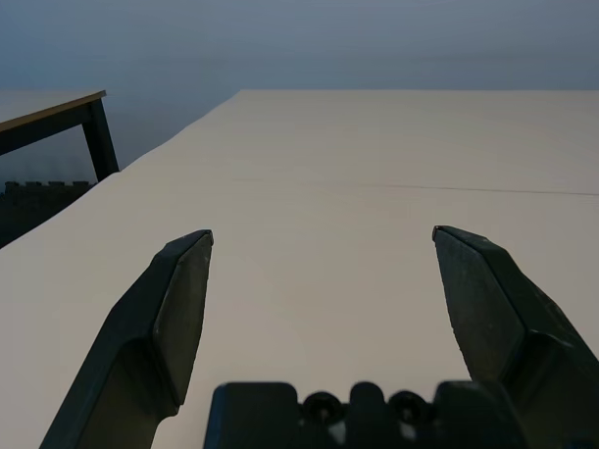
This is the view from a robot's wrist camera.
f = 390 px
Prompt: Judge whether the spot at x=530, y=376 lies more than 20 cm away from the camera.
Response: no

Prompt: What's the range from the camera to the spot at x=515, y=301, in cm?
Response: 8.3

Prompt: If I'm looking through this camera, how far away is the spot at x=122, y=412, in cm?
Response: 7.1

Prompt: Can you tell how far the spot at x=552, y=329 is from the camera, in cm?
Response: 7.6

